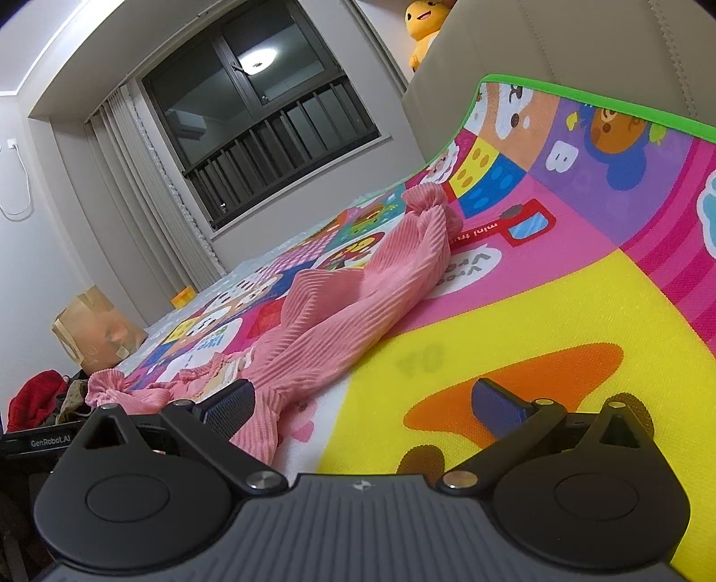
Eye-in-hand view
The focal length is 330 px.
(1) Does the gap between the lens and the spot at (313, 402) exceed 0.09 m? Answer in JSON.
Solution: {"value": true}
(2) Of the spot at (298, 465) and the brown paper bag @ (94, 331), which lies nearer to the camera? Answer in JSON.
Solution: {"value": "spot at (298, 465)"}
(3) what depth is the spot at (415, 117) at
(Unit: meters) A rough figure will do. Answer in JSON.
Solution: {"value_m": 1.08}
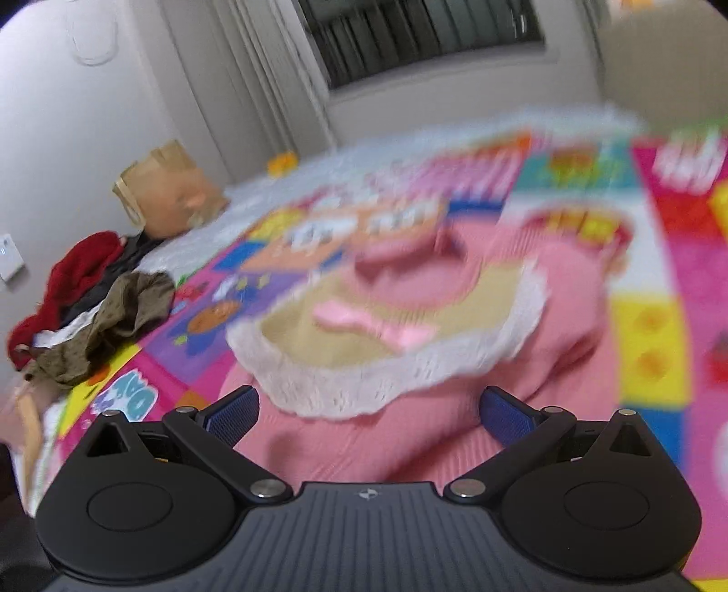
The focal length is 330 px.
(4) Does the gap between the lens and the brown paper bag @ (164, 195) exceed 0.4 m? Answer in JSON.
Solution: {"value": true}
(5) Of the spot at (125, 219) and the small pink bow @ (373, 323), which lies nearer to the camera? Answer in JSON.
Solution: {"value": "small pink bow @ (373, 323)"}
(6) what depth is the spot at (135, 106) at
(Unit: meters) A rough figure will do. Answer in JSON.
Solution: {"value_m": 1.22}
